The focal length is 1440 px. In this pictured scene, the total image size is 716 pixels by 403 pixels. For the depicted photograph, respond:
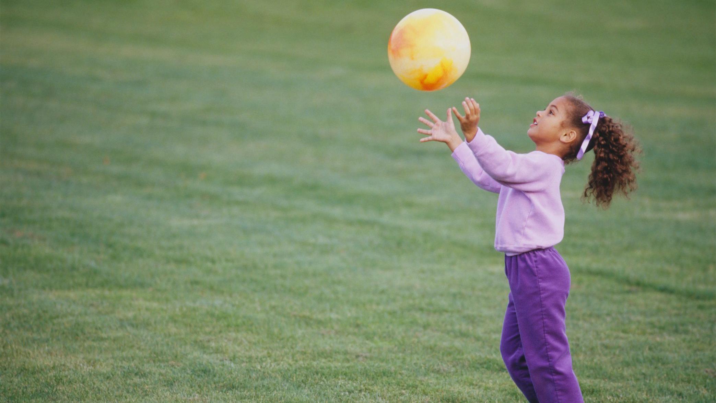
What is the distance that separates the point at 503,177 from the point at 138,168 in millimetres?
13268

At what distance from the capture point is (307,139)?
2355cm

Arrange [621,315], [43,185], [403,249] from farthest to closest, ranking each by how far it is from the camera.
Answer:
1. [43,185]
2. [403,249]
3. [621,315]

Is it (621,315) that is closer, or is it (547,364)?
(547,364)

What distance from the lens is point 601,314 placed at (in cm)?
1145

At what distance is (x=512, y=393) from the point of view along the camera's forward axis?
342 inches

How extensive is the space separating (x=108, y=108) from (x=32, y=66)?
5.67m

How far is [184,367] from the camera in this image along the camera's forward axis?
29.6 feet

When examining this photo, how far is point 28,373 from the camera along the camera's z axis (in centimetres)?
859

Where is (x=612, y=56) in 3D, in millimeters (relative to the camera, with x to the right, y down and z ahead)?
(7424, -4227, 42062)

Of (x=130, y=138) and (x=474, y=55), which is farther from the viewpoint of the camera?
(x=474, y=55)

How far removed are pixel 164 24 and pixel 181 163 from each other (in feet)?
83.2

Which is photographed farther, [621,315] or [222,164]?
[222,164]

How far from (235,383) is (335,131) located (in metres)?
16.3

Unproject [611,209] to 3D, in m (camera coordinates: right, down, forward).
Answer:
(3.09, 0.10, 17.53)

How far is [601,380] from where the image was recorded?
9078 millimetres

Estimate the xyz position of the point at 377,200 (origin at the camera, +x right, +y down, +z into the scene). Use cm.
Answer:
(24, -1, 1775)

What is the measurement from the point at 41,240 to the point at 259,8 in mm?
38072

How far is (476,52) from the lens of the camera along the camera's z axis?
138ft

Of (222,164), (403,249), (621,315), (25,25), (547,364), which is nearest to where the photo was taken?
(547,364)

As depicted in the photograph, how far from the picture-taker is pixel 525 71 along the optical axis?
37.0m

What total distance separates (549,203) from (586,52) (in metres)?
36.6

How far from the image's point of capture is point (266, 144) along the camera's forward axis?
22875mm
